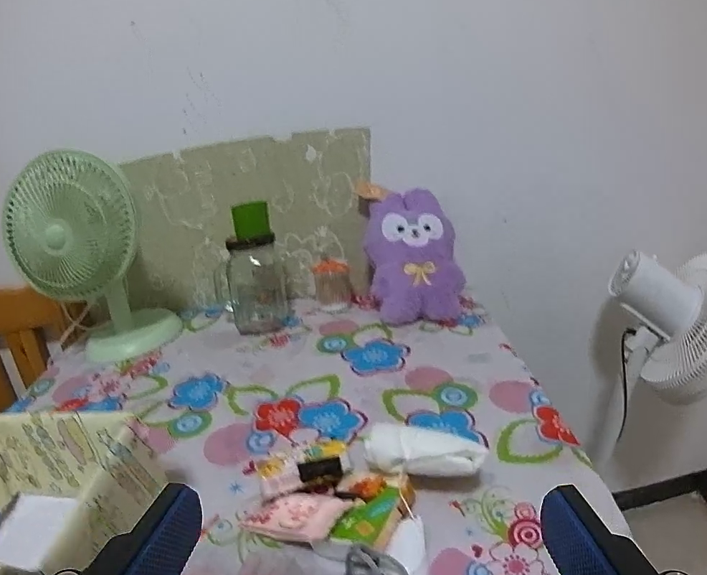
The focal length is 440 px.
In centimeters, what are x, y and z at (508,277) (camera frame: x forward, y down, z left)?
(76.4, -2.4, -27.6)

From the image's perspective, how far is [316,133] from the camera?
685 millimetres

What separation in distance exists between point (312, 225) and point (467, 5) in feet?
1.527

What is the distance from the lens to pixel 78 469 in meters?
0.289

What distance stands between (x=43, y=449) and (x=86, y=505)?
140mm

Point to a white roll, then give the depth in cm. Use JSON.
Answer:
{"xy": [424, 452], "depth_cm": 28.5}

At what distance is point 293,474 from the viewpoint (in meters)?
0.304

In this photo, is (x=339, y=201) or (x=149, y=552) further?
(x=339, y=201)

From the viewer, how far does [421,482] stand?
326 mm

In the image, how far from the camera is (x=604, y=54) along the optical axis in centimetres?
63.0

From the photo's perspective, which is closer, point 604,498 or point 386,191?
point 604,498

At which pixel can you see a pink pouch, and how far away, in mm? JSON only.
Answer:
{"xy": [292, 512], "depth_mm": 275}

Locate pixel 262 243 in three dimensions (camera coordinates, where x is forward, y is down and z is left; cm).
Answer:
(60.0, -6.2, 12.5)

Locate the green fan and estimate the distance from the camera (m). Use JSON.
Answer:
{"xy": [80, 254], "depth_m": 0.501}

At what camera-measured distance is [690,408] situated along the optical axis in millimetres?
877

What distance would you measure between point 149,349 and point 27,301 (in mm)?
357

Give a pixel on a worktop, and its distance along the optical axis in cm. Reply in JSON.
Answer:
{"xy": [432, 377], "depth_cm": 48.3}

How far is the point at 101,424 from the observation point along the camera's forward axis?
281mm

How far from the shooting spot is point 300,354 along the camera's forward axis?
22.13 inches

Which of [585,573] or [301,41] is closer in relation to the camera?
[585,573]

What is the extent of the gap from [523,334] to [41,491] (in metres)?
0.798
